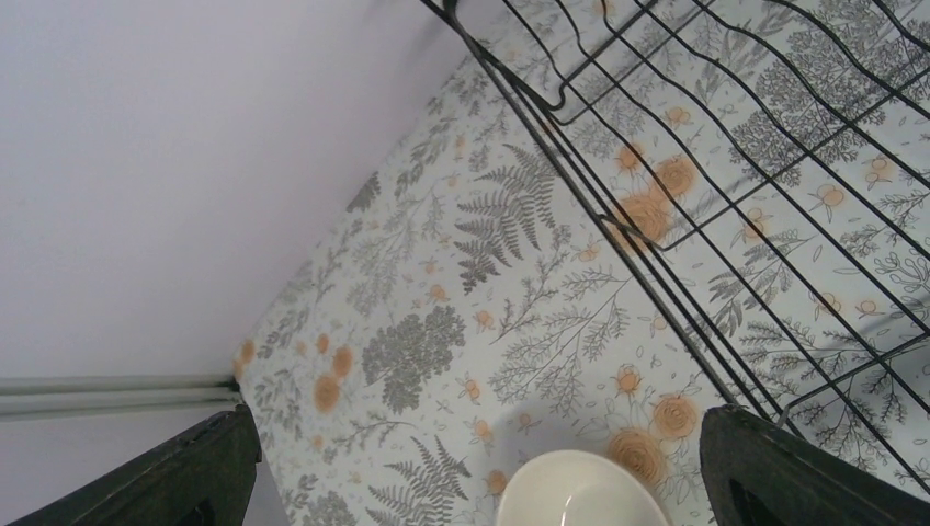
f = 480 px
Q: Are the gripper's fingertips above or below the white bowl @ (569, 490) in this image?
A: above
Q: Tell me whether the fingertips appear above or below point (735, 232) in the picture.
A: below
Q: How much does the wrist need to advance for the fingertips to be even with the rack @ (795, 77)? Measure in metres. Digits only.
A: 0.278
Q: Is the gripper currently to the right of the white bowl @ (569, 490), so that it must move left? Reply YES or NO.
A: NO
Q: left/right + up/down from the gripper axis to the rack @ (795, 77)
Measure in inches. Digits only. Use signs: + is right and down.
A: (8.7, -2.0)
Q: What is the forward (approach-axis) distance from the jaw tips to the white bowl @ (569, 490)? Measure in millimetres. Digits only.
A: 165
